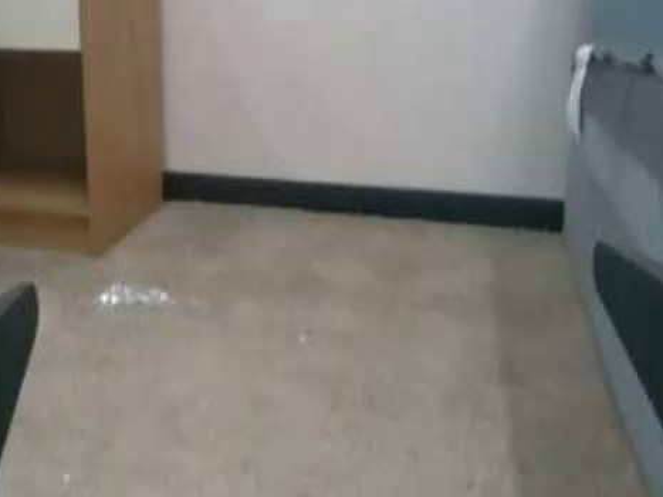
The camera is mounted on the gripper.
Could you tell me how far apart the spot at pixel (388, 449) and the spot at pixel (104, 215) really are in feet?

2.3 feet.

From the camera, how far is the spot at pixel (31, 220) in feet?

4.0 feet.

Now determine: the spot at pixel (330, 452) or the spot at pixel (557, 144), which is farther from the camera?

The spot at pixel (557, 144).

